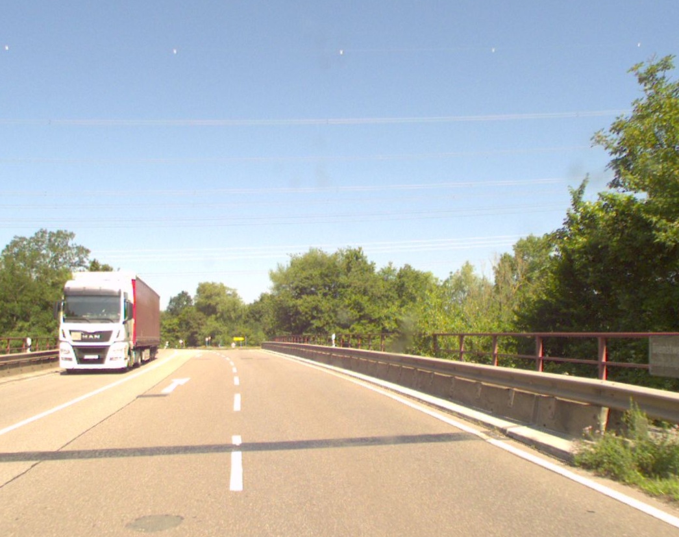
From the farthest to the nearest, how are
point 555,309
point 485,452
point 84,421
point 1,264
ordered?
point 1,264
point 555,309
point 84,421
point 485,452

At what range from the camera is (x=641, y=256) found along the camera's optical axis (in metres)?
12.6

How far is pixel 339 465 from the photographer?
6821 millimetres

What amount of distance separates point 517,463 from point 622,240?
7.46 m

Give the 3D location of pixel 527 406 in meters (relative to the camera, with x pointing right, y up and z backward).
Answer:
(2.69, -2.02, -9.38)

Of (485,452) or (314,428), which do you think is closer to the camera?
(485,452)

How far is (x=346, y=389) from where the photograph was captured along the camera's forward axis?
15.3m

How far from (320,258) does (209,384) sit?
48.2 meters

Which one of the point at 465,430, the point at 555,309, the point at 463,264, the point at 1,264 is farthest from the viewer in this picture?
the point at 463,264

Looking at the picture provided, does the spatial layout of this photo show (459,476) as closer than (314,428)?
Yes

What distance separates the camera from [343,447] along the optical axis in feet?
25.9

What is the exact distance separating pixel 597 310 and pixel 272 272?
57.3 m

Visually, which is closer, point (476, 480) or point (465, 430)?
point (476, 480)

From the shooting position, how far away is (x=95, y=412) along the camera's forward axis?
37.7ft

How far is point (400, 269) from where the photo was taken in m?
69.2

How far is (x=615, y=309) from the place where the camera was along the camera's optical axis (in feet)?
45.0

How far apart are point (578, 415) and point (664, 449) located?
146 cm

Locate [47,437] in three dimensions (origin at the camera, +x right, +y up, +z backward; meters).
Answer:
(-4.27, -2.42, -8.60)

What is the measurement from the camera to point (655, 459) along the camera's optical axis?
641cm

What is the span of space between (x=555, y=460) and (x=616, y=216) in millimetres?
7231

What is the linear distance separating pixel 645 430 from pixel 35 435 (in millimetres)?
8023

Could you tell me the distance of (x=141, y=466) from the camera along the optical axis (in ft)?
22.3

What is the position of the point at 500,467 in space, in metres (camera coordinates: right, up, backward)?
(1.69, -2.11, -6.77)
